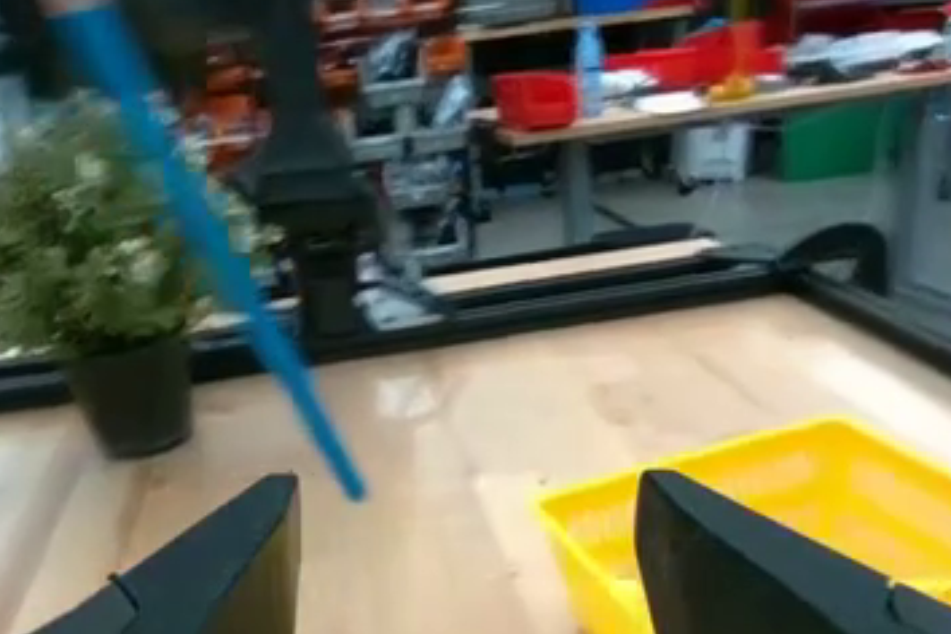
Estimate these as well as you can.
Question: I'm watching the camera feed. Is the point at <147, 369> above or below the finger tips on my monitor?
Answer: above

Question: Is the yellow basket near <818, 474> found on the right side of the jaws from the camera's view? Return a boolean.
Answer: true

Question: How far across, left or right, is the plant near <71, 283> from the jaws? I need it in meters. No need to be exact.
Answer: left 0.18 meters

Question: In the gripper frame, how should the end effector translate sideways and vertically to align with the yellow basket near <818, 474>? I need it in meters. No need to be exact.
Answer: right 0.18 meters, then down 0.12 meters

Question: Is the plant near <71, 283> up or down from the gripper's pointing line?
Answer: down

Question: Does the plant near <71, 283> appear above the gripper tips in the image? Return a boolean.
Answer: true

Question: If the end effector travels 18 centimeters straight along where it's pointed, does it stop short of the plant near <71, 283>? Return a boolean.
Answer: true

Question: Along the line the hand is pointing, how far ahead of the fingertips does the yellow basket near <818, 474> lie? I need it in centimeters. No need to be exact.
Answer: 24 centimeters

